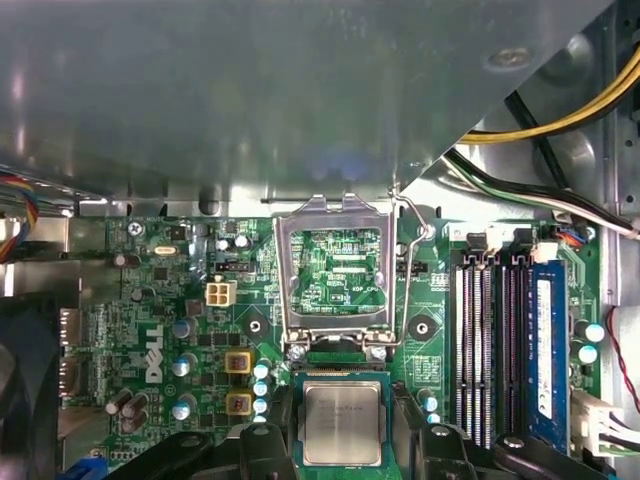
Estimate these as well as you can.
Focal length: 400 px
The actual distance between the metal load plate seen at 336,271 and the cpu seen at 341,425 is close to 6.4 cm.
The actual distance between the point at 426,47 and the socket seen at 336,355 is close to 14.8 cm.
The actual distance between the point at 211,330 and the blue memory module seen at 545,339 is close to 14.1 cm.
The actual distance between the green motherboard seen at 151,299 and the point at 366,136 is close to 13.8 cm.
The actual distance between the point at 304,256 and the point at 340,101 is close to 11.7 cm.
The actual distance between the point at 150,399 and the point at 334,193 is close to 12.6 cm.
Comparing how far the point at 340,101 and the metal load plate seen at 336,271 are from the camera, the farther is the metal load plate seen at 336,271.
